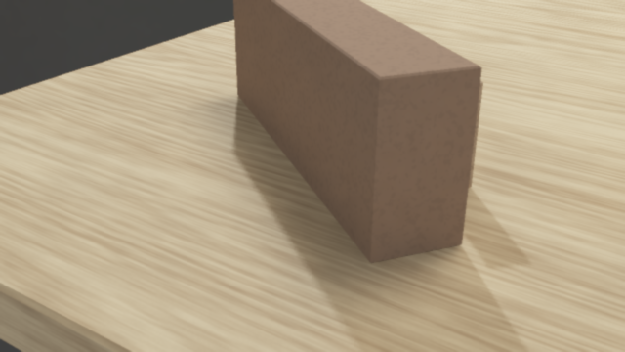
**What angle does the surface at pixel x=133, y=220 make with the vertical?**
90 degrees

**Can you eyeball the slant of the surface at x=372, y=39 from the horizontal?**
0 degrees

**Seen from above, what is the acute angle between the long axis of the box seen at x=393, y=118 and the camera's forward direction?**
20 degrees

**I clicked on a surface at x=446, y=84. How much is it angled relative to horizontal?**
90 degrees

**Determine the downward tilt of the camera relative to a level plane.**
26 degrees

